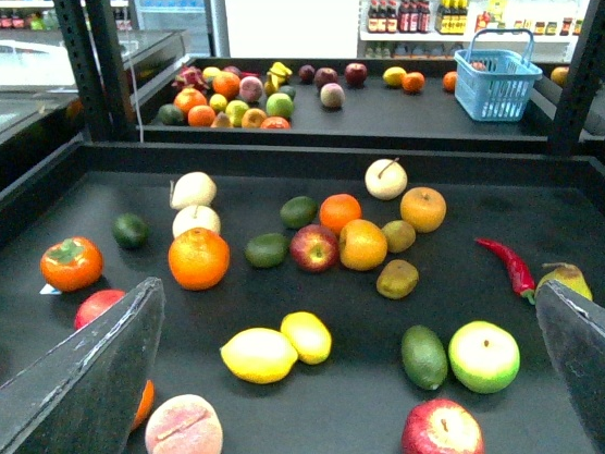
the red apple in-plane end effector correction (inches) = right by 4.9, down by 13.9
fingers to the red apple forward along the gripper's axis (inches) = 7.3
